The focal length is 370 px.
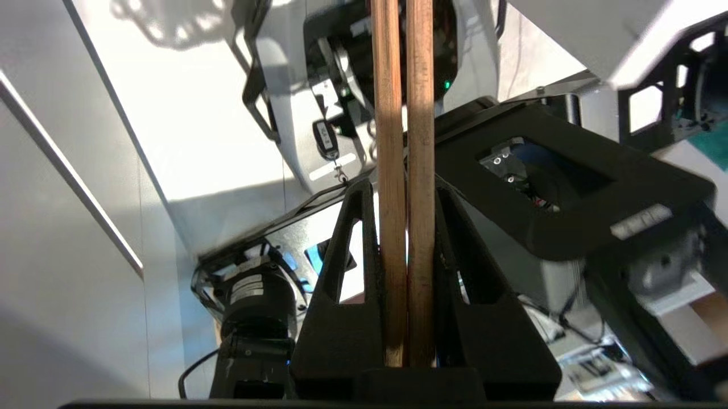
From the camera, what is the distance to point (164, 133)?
3.053ft

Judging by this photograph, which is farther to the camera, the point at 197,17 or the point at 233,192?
the point at 233,192

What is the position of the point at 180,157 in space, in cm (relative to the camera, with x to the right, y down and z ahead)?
(-48.6, -13.9, 99.5)

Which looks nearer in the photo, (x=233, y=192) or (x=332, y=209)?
(x=332, y=209)

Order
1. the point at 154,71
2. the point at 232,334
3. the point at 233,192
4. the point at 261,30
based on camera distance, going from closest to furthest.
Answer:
the point at 232,334, the point at 261,30, the point at 154,71, the point at 233,192

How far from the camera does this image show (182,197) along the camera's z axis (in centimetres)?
109.2

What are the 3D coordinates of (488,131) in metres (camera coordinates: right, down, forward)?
(0.150, -0.093, 0.439)

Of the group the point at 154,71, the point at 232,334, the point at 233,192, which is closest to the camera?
the point at 232,334

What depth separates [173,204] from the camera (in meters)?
1.097

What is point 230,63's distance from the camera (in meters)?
0.863

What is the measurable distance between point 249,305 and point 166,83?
26.72 inches

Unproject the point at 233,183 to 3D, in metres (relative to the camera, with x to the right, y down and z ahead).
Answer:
(-0.386, -0.078, 1.116)

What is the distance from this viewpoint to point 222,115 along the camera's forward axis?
0.949 m

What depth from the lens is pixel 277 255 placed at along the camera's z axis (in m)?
0.457

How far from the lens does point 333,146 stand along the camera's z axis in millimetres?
510

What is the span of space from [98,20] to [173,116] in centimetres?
24.3

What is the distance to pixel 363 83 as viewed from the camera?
745 millimetres

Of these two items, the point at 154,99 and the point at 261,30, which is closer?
the point at 261,30

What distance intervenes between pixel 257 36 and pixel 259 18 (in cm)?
2.7

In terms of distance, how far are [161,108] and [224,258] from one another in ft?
1.991

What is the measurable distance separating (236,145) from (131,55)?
31.8 cm

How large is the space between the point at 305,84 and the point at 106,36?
421 millimetres

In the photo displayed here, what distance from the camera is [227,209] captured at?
3.886 ft
